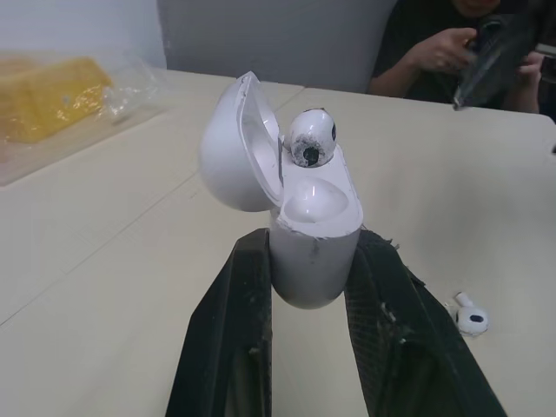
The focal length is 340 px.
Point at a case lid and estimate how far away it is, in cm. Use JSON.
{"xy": [240, 154], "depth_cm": 6.8}
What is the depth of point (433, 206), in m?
0.285
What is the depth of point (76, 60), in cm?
41.0
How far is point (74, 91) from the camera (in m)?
0.410
